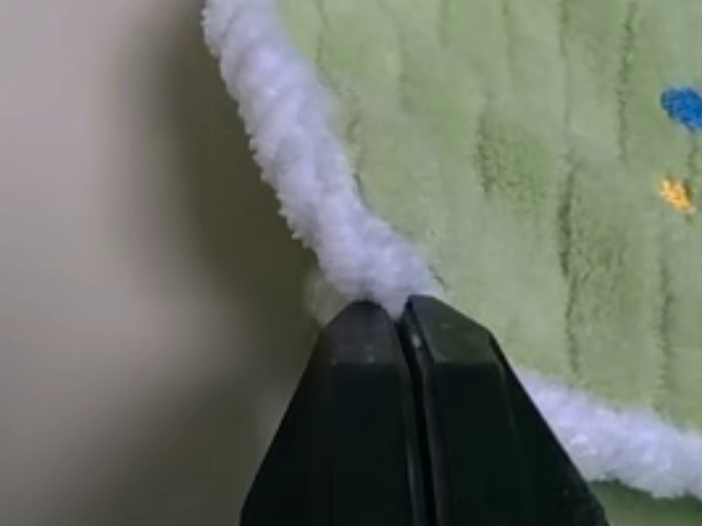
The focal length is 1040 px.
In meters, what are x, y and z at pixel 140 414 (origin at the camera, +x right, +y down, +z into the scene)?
(-0.028, 0.020, 0.138)

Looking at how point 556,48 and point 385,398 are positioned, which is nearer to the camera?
point 385,398

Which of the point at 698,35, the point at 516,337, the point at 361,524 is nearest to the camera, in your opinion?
the point at 361,524

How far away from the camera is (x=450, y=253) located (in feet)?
0.412

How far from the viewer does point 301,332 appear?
15.9 cm

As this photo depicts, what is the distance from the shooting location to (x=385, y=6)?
5.61 inches

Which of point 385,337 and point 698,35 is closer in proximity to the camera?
point 385,337

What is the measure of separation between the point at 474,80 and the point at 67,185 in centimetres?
6.0

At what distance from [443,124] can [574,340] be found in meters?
0.032

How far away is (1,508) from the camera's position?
0.124 metres

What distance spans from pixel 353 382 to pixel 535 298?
0.044 m

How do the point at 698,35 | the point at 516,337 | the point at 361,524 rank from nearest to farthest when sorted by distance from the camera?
the point at 361,524 < the point at 516,337 < the point at 698,35

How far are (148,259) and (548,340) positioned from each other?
0.192 ft

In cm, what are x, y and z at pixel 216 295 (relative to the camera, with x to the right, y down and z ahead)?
(-2.0, 0.5, 15.4)

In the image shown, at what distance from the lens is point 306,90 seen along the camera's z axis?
0.395 feet

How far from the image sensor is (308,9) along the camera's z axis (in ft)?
0.436

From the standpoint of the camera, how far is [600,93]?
0.160 m

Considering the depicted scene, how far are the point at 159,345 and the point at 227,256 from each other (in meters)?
0.020

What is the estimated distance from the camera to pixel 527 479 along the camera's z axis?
85mm

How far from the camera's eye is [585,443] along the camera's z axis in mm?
119

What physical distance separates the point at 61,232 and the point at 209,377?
2.9 cm

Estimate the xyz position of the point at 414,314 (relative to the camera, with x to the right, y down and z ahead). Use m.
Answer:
(0.006, 0.005, 0.108)
